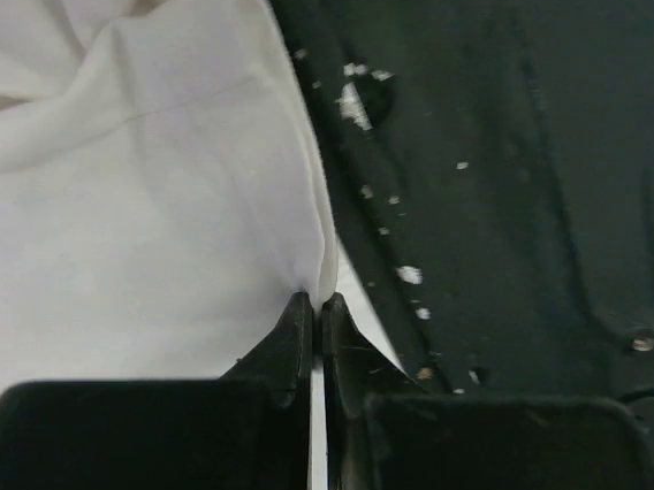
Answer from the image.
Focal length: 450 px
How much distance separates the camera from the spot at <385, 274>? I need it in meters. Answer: 0.165
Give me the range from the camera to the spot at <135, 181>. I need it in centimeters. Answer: 14.3
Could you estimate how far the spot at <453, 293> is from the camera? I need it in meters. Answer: 0.170
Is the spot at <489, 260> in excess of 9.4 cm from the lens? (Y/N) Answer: Y
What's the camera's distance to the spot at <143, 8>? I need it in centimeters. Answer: 12.4
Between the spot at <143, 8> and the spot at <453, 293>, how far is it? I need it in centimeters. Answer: 13.9
